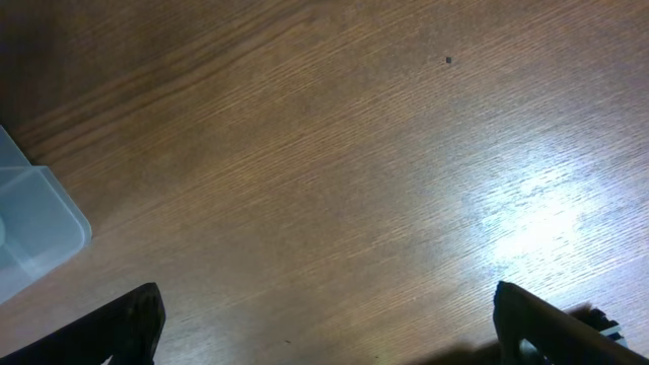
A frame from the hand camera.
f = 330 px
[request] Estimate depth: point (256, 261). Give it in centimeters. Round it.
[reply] Roughly 28cm
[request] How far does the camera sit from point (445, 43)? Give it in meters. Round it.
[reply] Roughly 0.24m
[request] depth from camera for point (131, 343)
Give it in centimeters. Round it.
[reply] Roughly 8cm
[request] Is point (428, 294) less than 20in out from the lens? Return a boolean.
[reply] True
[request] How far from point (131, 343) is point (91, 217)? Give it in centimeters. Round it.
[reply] Roughly 24cm
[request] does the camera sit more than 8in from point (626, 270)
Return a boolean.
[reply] True
